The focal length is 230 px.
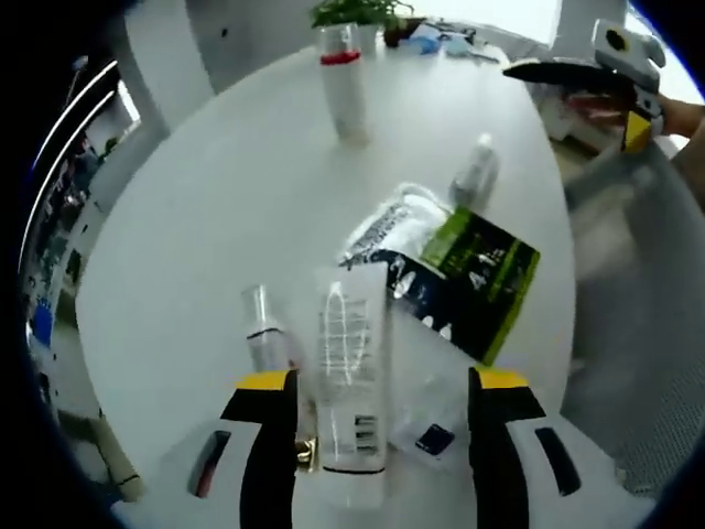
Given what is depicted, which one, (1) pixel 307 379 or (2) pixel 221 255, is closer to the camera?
(1) pixel 307 379

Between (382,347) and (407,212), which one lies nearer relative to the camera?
(382,347)

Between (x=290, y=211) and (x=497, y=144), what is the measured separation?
0.290 metres

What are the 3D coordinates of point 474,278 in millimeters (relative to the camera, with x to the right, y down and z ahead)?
(81, 6, 182)

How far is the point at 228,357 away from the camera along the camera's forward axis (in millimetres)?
169

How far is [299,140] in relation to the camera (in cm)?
29.6

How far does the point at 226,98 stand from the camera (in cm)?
52.6

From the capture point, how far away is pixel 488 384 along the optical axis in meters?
0.088

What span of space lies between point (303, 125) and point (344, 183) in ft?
0.607

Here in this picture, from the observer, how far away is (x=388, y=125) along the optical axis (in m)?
0.294

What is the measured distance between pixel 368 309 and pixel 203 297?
0.590 ft

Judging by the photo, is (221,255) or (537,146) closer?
(221,255)

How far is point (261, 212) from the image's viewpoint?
237 mm

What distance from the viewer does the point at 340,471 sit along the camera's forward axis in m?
0.106

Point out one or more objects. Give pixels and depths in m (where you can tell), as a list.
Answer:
- clear bottle (474, 171)
- silver sachet (391, 226): 0.209 m
- small clear sachet (435, 424)
- black-and-green sachet (474, 281): 0.180 m
- round white table (198, 198): 0.268 m
- wide white tube (353, 353): 0.148 m

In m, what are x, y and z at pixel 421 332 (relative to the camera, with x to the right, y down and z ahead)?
(0.034, 0.046, 0.170)

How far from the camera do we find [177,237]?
0.239 m

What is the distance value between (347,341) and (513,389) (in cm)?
10.9
